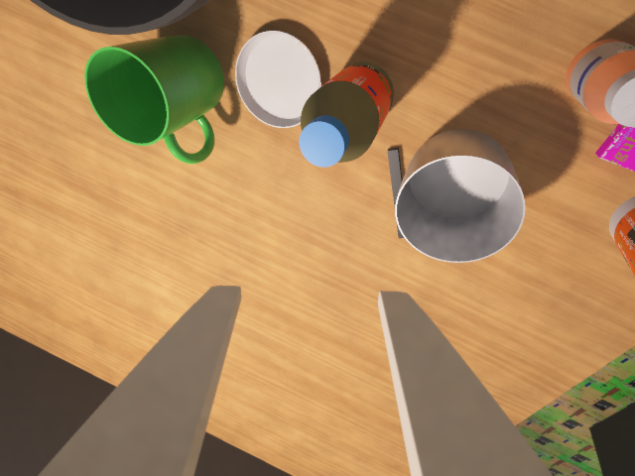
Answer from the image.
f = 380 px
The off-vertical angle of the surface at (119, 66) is 1 deg.
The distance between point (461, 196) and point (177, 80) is 27.4 centimeters.
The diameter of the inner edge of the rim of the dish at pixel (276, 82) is 8.1 centimeters.
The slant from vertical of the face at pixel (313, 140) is 90 deg.
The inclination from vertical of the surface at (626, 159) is 90 deg.
